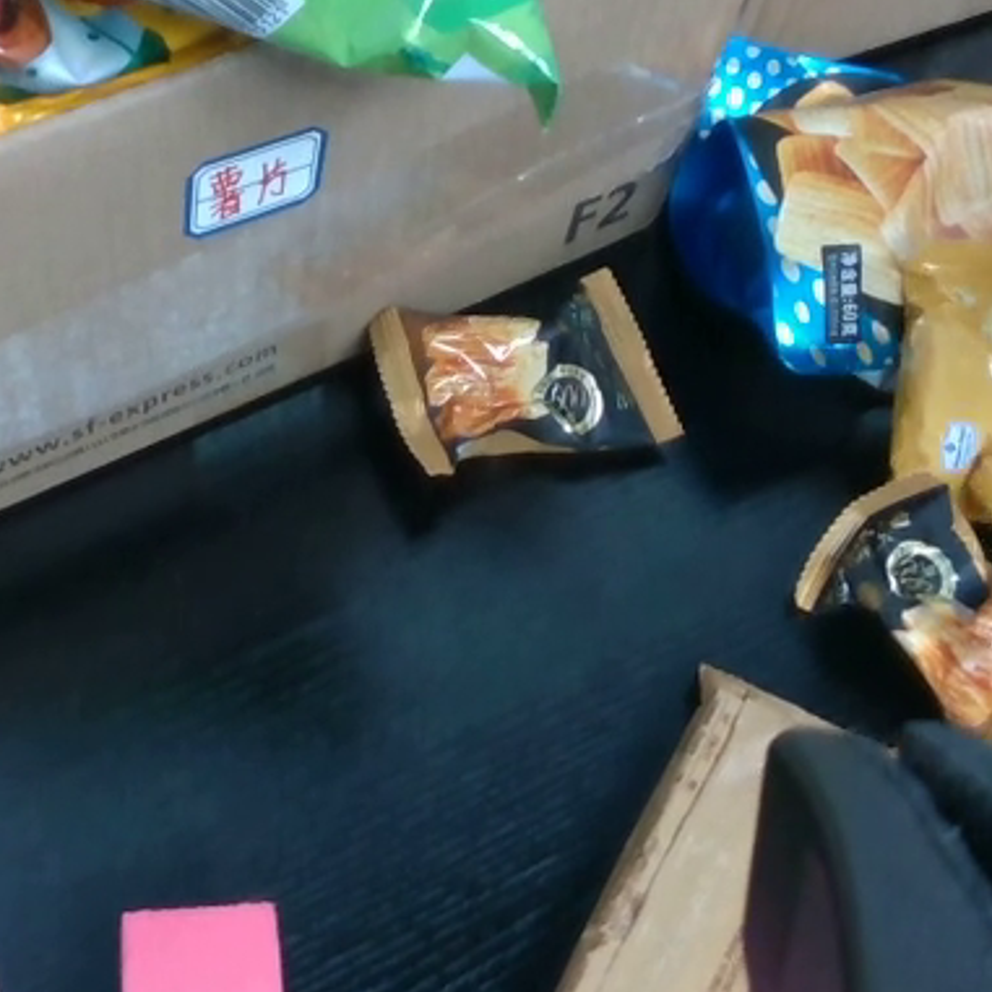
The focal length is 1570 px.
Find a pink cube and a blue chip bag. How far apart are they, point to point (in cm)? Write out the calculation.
Pink cube: at (201, 967), depth ≈ 37.0 cm
Blue chip bag: at (826, 167), depth ≈ 48.5 cm
Gap across the image ≈ 28.0 cm
Depth gap = 48.5 - 37.0 = 11.5 cm
Distance = sqrt(gap across the image^2 + depth gap^2) = sqrt(28.0^2 + 11.5^2) = 30.3 cm
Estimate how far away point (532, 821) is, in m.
0.423
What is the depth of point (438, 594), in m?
0.462
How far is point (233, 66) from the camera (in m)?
0.362
